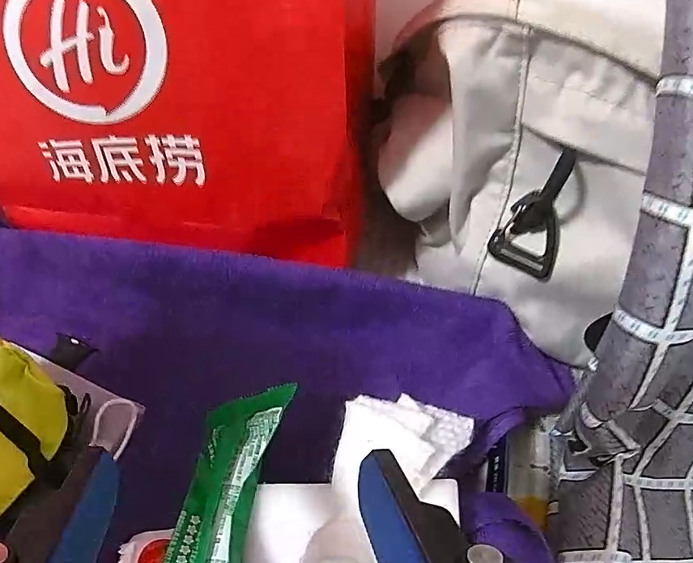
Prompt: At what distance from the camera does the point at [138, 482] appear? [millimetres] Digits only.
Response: 200

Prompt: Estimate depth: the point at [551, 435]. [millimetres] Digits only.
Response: 233

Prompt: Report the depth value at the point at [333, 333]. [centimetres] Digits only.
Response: 25.6

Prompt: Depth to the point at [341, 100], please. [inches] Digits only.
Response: 7.8

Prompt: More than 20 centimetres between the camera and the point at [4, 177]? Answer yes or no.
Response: yes

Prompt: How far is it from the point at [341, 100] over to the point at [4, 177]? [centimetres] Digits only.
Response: 20.8

